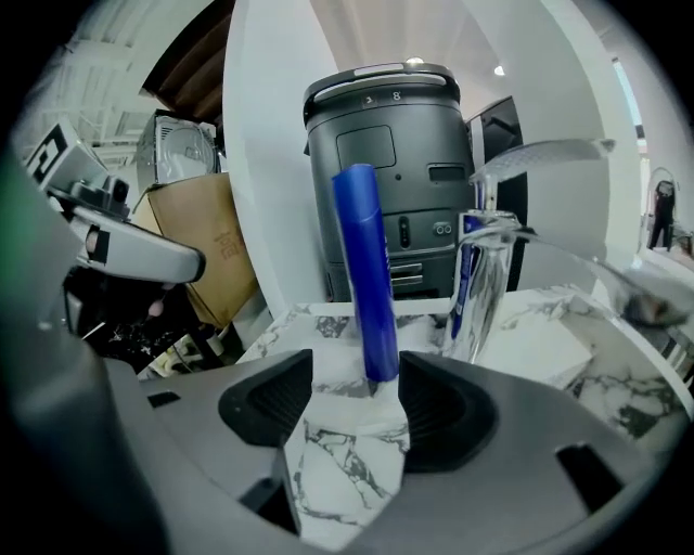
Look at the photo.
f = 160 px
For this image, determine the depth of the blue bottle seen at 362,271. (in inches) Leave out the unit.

4.2

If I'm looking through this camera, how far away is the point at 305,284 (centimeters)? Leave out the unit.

69.3

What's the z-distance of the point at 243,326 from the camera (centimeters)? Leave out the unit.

76.1

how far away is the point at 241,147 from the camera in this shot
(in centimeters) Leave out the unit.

36.8

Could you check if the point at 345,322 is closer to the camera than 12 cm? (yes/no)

no

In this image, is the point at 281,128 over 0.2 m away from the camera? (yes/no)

yes

